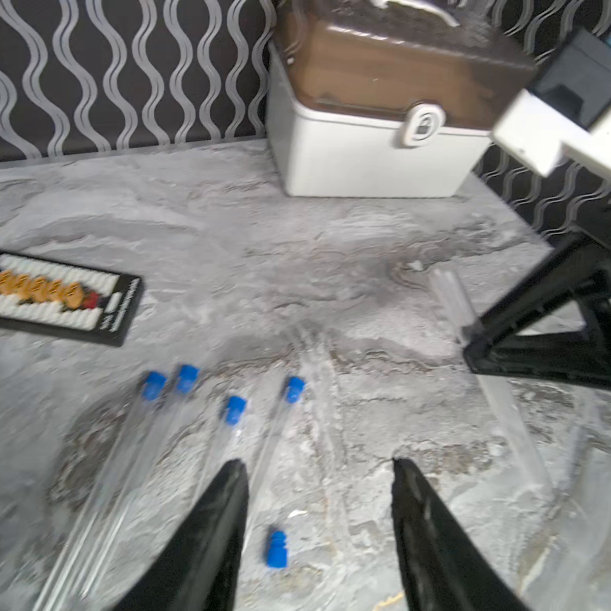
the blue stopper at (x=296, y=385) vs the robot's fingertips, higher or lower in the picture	Higher.
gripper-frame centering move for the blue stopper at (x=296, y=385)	Left by 2.5 cm, down by 13.7 cm.
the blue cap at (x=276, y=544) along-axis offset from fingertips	8.7 cm.
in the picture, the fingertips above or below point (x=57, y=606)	Above.
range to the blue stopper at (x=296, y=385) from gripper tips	23.7 cm.
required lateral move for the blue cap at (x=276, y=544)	Left.
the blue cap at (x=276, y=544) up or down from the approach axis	Down.
